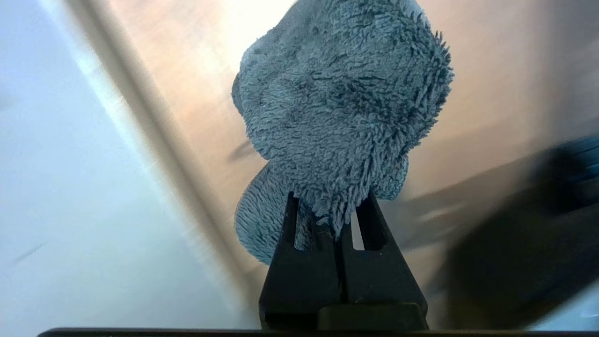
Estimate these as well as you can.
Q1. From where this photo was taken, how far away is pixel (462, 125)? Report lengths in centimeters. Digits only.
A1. 49

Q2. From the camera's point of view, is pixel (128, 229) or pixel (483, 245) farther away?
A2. pixel (483, 245)

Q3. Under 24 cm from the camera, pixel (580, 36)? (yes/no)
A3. No

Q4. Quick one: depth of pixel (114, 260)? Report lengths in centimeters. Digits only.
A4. 34

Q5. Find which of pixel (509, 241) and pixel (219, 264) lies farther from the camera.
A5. pixel (219, 264)

